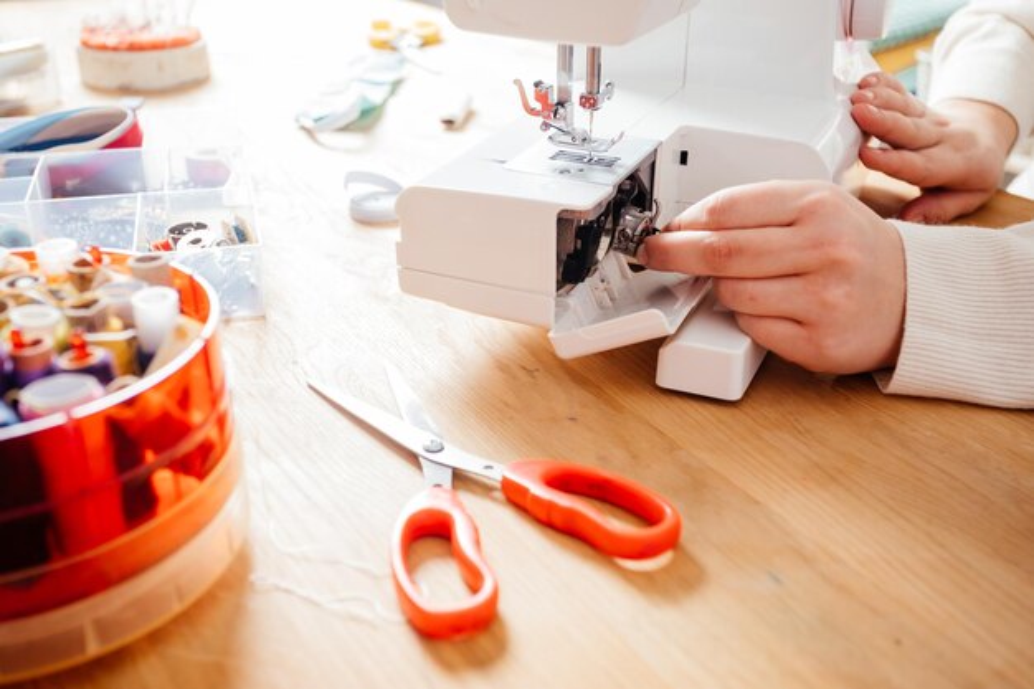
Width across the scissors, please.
Approx. 76 mm
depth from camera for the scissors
Approx. 746 mm
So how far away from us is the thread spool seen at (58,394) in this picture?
Approx. 639 mm
